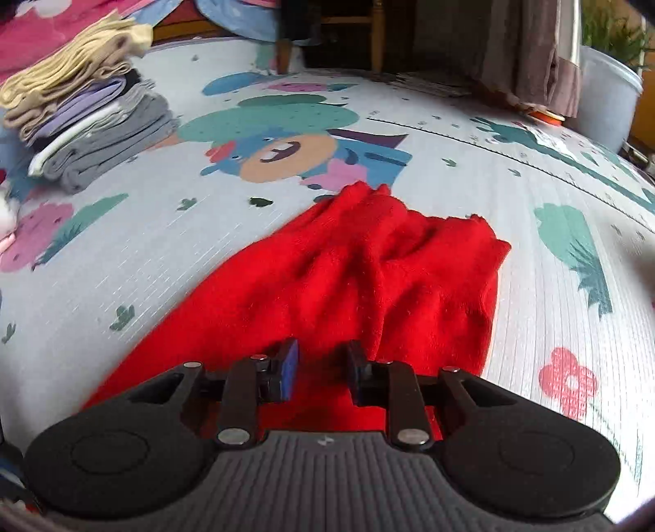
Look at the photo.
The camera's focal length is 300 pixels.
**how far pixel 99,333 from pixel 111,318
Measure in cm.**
1.6cm

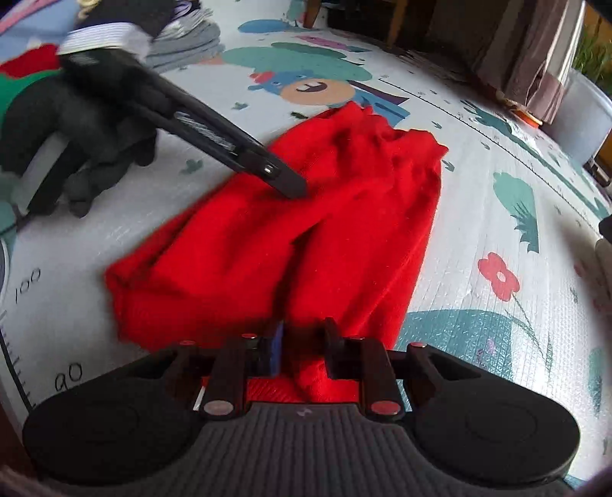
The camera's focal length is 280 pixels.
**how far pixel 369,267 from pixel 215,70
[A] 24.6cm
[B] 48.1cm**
[B]

